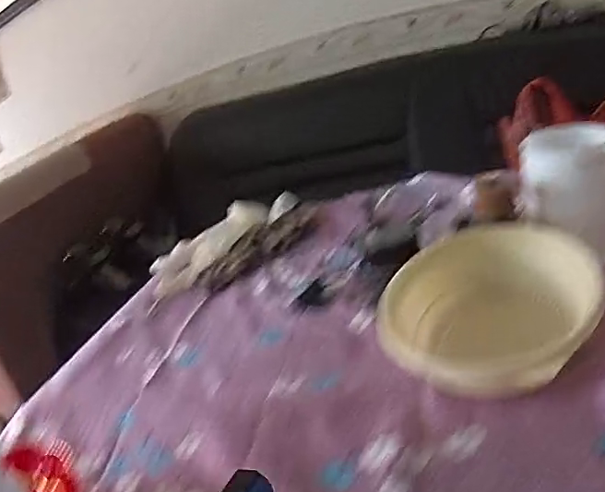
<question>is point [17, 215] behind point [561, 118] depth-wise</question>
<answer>Yes</answer>
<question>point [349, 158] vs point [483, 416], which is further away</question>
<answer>Point [349, 158]</answer>
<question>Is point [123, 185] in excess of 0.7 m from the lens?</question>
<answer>Yes</answer>
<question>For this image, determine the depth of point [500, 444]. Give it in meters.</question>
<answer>0.29 m</answer>
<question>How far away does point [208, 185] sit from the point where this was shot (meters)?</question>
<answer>1.79 m</answer>
